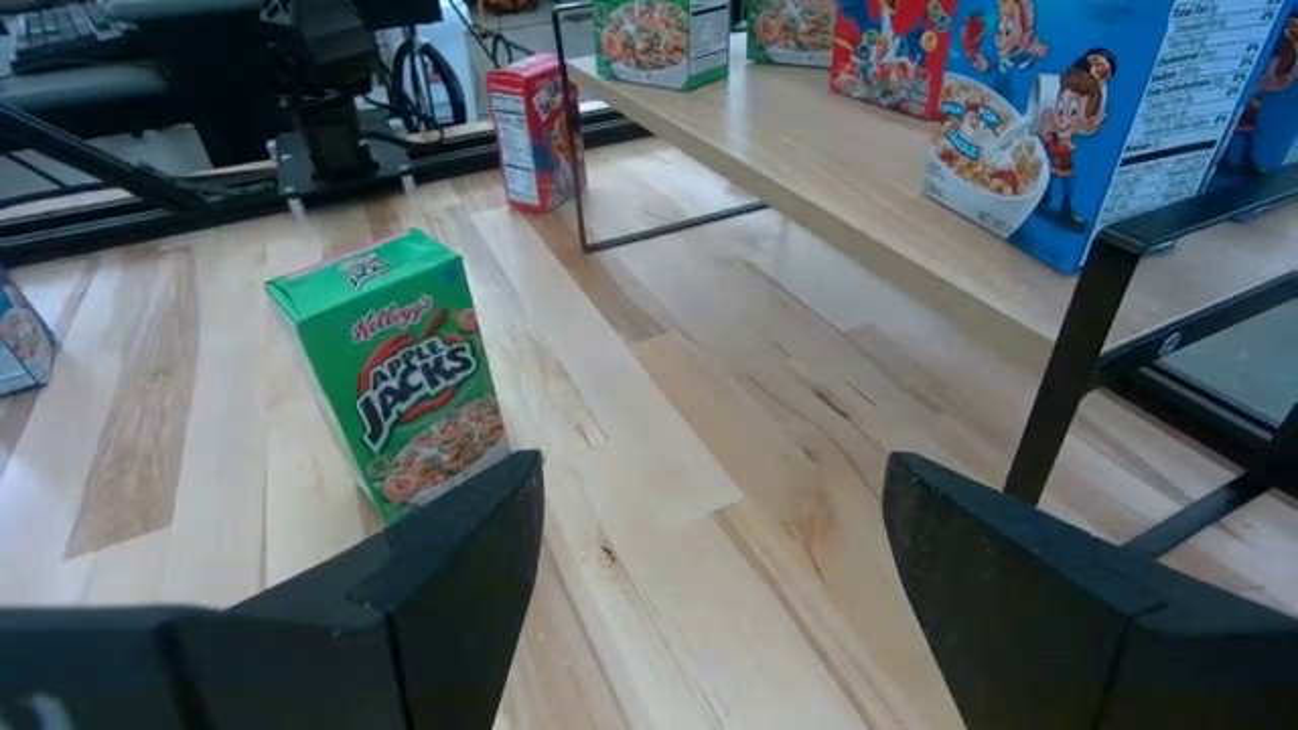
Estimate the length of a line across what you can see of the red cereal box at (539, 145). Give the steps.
True size ≈ 12.8 cm
Edge pixels: (524, 60), (551, 210)
Size in pixels = sqrt((551 - 524)^2 + (210 - 60)^2) = 152 px
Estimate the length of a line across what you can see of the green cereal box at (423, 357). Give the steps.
True size ≈ 7.1 cm
Edge pixels: (327, 403), (477, 332)
Size in pixels = sqrt((477 - 327)^2 + (403 - 332)^2) = 166 px
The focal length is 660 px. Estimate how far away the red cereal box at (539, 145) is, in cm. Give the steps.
Depth = focal length * true size / size in pixels = 660 * 12.8 / 152 = 55.6 cm
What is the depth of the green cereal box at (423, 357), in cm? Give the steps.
Depth = focal length * true size / size in pixels = 660 * 7.1 / 166 = 28.2 cm
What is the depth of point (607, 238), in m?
0.561
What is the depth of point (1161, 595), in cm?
6.1
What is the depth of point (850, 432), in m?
0.360
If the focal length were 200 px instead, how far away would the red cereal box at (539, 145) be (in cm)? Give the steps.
Depth = focal length * true size / size in pixels = 200 * 12.8 / 152 = 16.8 cm
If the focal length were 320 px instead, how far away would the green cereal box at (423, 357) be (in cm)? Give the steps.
Depth = focal length * true size / size in pixels = 320 * 7.1 / 166 = 13.7 cm
